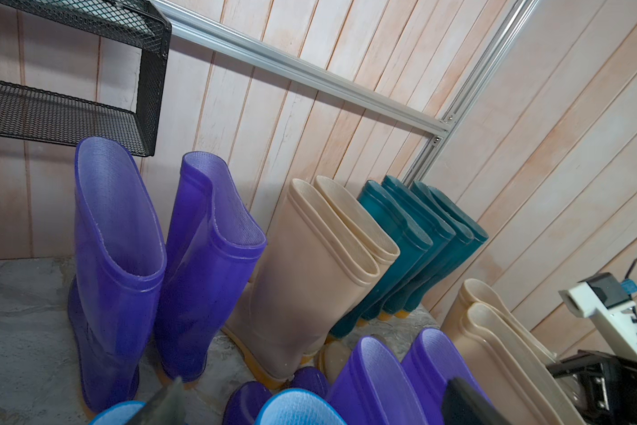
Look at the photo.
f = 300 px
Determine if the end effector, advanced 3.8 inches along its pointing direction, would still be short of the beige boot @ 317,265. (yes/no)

yes

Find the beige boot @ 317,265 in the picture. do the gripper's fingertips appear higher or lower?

lower

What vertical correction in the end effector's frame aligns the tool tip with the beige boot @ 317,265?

down: 4.5 inches

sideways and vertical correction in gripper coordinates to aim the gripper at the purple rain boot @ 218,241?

left: 3.3 inches, down: 1.8 inches

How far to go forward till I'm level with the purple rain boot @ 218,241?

6.5 inches

